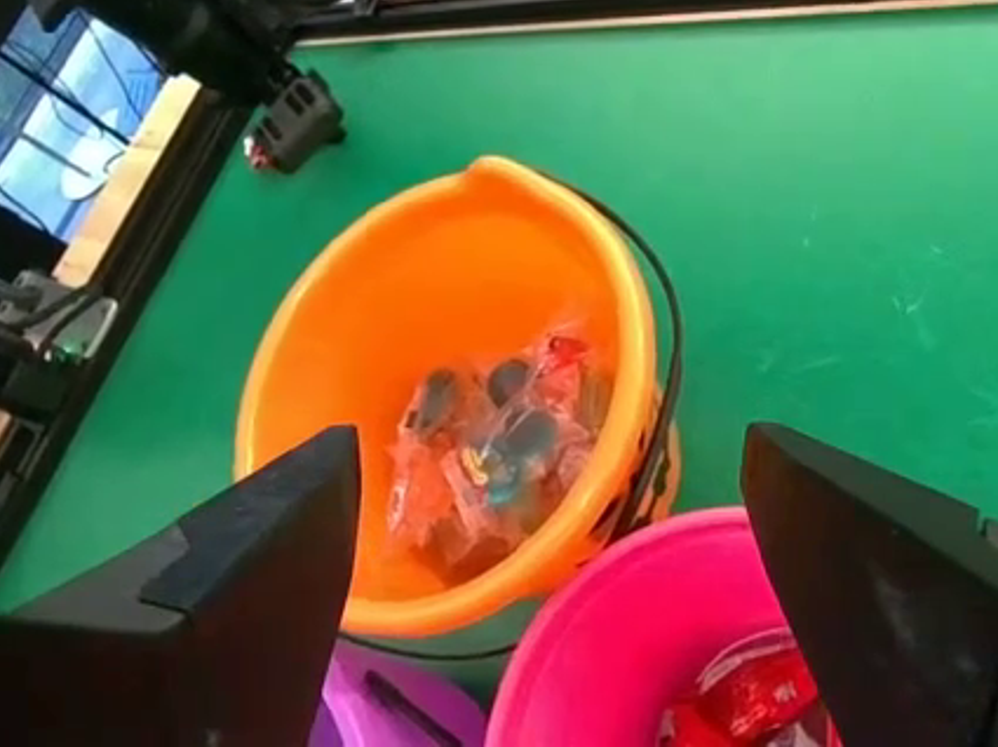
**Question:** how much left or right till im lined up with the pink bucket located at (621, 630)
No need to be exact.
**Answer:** 3 cm to the right

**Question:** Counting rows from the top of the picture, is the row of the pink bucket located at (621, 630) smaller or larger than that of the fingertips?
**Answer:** larger

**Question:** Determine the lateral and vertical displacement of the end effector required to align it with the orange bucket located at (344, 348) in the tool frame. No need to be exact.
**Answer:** 7 cm to the left and 7 cm down

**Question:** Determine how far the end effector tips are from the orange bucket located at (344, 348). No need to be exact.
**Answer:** 23 cm

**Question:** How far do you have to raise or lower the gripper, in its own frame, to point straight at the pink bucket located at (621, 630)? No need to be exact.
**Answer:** 12 cm down

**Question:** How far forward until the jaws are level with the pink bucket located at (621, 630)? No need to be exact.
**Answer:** 10 cm

